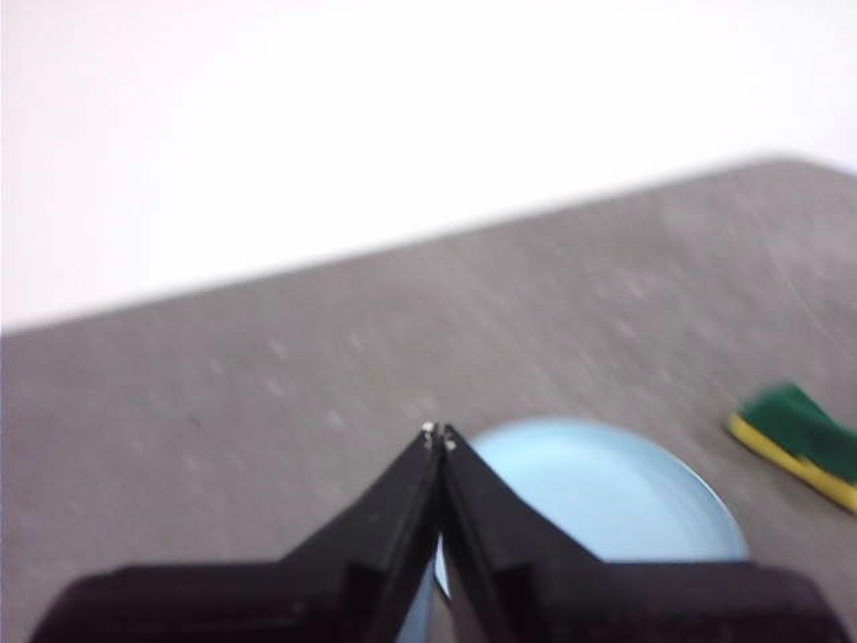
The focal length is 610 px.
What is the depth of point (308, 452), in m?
0.511
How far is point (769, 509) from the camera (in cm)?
43.6
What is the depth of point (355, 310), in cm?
71.5
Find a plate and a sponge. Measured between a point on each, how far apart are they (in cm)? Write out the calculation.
Plate: pixel (603, 503), depth ≈ 44.1 cm
Sponge: pixel (800, 440), depth ≈ 45.7 cm
Offset in the image plane ≈ 15.7 cm
Depth offset = 45.7 - 44.1 = 1.6 cm
Straight-line distance = √(offset in the image plane² + depth offset²) = √(15.7² + 1.6²) = 15.8 cm
